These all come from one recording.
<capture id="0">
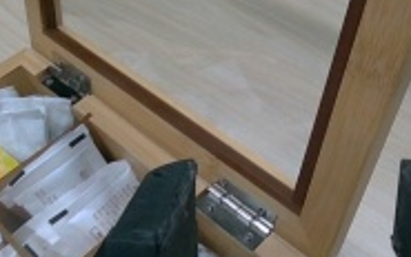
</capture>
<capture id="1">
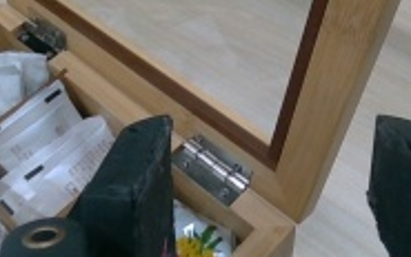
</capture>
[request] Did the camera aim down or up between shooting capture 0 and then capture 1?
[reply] Down
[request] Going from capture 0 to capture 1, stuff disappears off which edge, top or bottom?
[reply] Top
